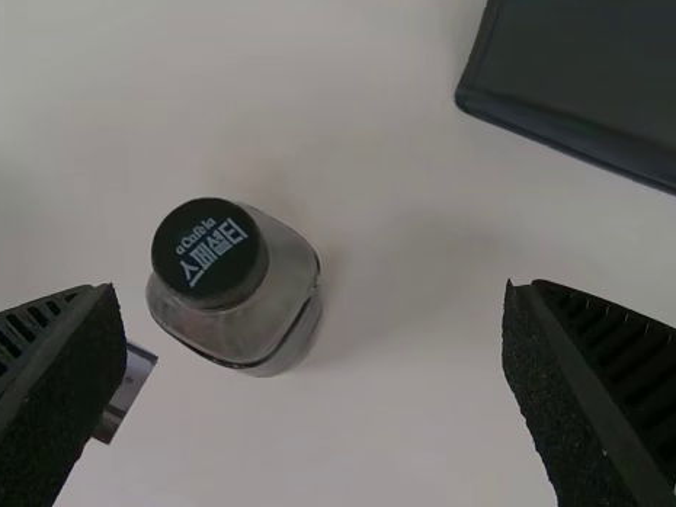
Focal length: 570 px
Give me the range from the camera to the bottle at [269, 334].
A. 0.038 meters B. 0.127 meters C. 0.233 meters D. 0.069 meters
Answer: C. 0.233 meters
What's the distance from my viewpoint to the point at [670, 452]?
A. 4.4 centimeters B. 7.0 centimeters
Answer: B. 7.0 centimeters
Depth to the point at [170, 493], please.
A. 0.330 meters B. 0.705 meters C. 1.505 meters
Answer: A. 0.330 meters
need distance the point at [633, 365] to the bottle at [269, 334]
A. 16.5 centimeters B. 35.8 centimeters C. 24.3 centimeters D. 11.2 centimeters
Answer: A. 16.5 centimeters
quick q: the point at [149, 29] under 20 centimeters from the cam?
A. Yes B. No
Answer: B. No
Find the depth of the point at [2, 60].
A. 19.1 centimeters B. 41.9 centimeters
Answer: B. 41.9 centimeters
